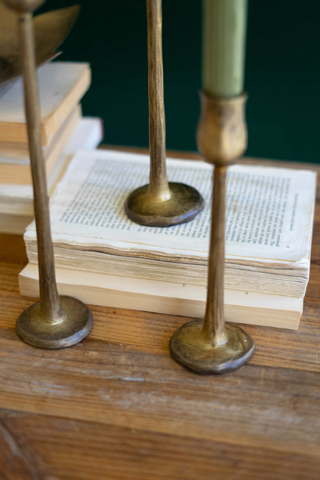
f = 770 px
* **the stack of book at (x=180, y=249) camera range (cm):** 50
* **3D distance between the tapered metal rod at (x=38, y=176) and point (x=225, y=366) (cm):** 16
* **the cream colored book at (x=166, y=296)–the brass candle holder at (x=213, y=329) distance (cm):** 5
* **the brass candle holder at (x=213, y=329) z distance from camera (cm):** 46
* **the tapered metal rod at (x=38, y=176) camera distance (cm):** 43
* **the candle holder round base at (x=208, y=353) z distance from camera (cm):** 46
* **distance from camera to the cream colored book at (x=166, y=296) (cm):** 50
